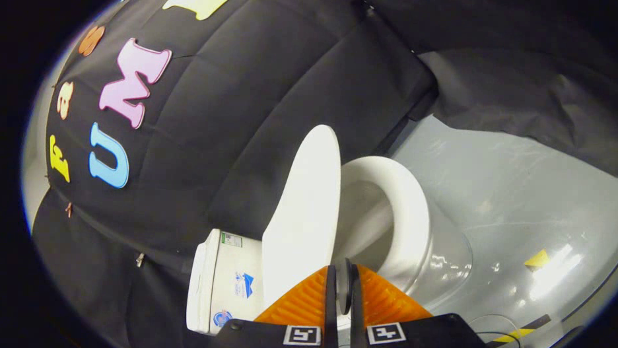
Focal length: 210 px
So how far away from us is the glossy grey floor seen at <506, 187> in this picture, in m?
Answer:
0.491 metres from the camera.
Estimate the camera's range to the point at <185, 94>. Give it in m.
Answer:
I'd say 0.676 metres.
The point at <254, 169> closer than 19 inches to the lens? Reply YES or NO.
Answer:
NO.
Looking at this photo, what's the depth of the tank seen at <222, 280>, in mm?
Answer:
I'd estimate 461 millimetres.
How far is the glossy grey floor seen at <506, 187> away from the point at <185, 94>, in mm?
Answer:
Looks like 1258 millimetres.
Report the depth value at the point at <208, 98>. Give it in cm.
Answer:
Approximately 71.5 centimetres.
